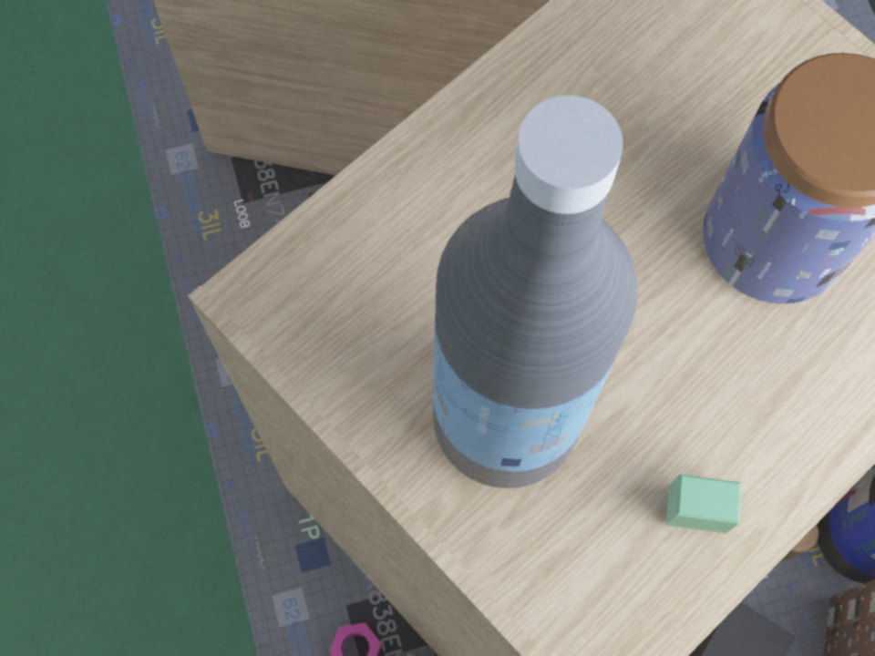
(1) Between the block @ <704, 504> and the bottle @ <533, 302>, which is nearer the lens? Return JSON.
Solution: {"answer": "bottle"}
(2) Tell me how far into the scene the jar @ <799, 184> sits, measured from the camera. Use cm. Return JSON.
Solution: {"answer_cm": 54.7}
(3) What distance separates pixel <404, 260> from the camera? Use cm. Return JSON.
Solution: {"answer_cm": 66.9}
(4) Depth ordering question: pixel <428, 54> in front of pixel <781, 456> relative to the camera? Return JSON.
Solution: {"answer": false}
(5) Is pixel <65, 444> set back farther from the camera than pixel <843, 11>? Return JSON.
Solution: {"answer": true}
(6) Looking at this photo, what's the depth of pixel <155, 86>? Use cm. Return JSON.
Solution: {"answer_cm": 125.7}
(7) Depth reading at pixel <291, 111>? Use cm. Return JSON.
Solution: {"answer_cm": 111.6}
